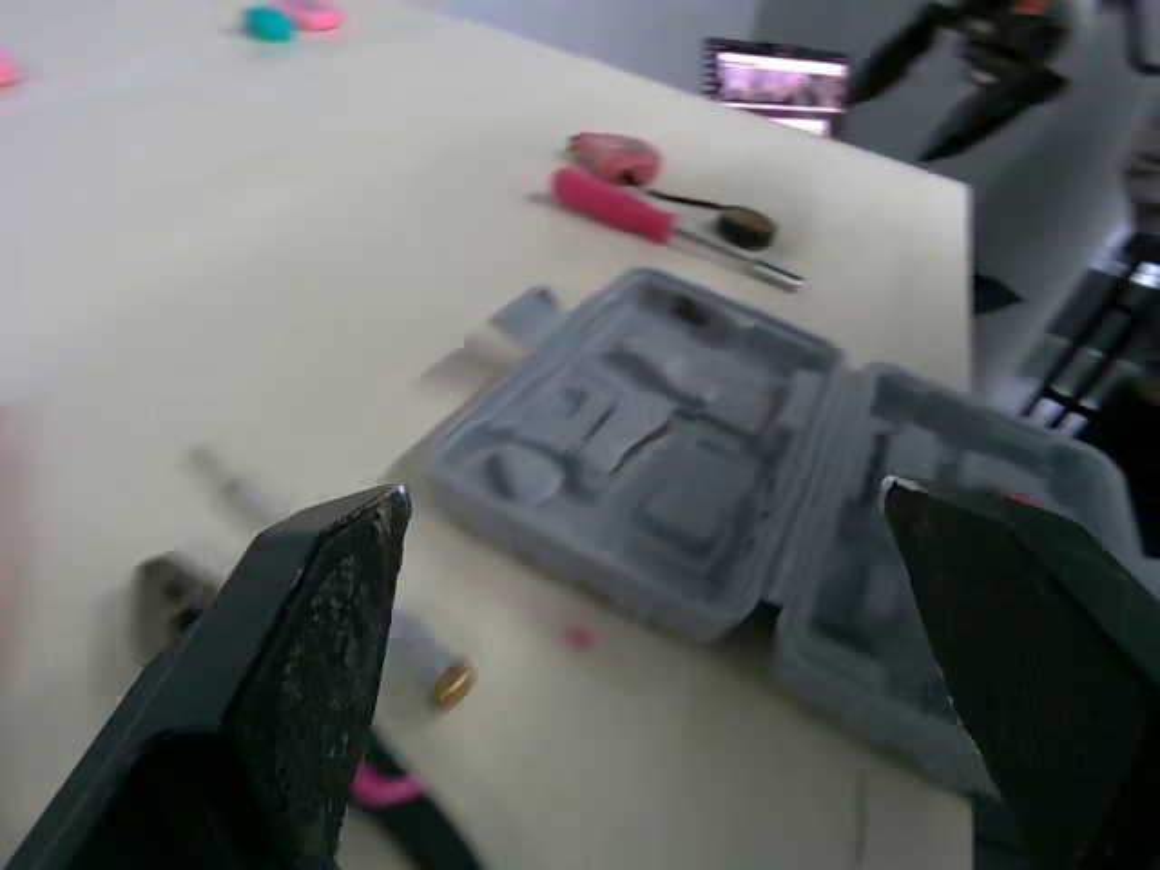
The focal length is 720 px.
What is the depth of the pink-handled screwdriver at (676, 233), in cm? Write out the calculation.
True size ≈ 17.2 cm
Edge pixels: (553, 180), (800, 286)
Apparent size = √((800 − 553)² + (286 − 180)²) = 269 px
Distance = focal length × true size ÷ apparent size = 720 × 17.2 ÷ 269 = 46.0 cm
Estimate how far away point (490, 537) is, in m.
0.235
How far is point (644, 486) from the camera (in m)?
0.254
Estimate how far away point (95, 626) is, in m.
0.187
